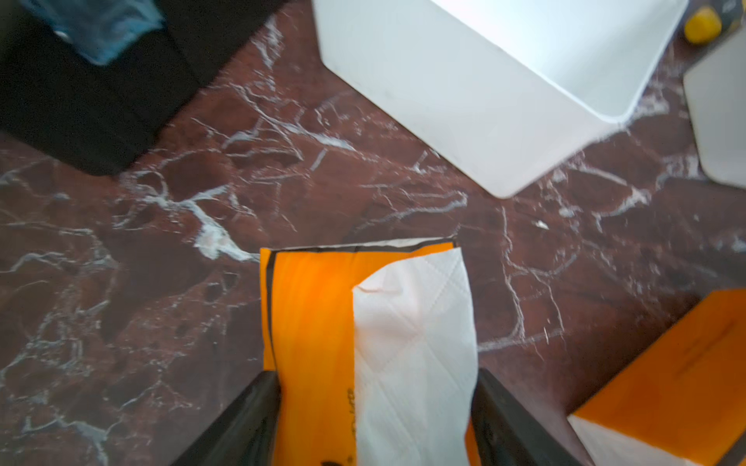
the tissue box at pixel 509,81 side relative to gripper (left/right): right
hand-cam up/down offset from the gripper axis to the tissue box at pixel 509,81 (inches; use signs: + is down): -3.6
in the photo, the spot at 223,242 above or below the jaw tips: above
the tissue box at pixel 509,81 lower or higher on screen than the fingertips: higher
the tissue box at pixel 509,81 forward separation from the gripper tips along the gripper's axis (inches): 3.7
